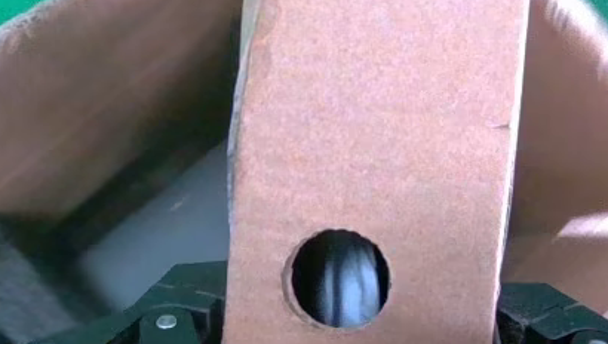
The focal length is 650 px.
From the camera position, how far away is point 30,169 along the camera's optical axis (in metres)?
0.406

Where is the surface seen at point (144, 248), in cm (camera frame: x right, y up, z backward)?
(-12.9, -6.2, -51.7)

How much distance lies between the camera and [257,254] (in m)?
0.119

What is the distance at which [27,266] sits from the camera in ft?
1.358

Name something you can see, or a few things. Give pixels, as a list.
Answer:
- box (380, 132)
- carton (74, 88)

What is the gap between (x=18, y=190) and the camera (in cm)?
41.6

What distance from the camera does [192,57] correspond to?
0.432m

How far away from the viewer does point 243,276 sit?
0.119 meters

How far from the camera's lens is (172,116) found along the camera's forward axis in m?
0.494

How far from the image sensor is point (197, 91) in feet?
1.594
